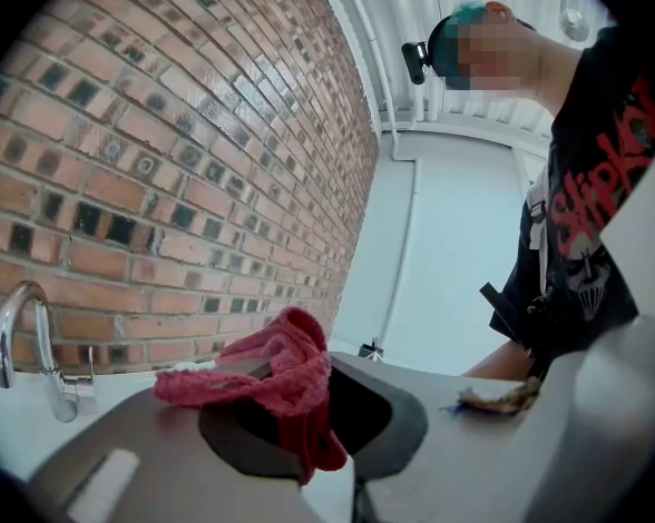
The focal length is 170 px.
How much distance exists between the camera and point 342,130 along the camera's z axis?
2.548 feet

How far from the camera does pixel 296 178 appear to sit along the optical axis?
0.571 metres

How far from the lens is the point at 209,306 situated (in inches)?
14.61

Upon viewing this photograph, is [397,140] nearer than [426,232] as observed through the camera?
No

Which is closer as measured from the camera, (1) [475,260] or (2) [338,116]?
(2) [338,116]

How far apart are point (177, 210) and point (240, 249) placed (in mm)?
190

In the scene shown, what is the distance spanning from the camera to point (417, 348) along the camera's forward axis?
3.251 ft

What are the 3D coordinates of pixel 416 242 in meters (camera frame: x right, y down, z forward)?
(0.657, -0.148, 1.166)

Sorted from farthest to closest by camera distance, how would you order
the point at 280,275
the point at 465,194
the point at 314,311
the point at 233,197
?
1. the point at 465,194
2. the point at 314,311
3. the point at 280,275
4. the point at 233,197

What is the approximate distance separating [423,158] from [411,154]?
4.98 inches

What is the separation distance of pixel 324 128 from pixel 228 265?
693 millimetres

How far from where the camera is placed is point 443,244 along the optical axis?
1.084 meters

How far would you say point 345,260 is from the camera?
3.955 feet

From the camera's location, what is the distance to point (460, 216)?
3.519 ft

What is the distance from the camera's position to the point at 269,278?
55.4cm

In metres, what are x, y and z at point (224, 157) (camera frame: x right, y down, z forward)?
(-0.241, -0.249, 0.324)

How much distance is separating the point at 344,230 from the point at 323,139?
1.829ft

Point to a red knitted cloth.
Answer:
[284,369]
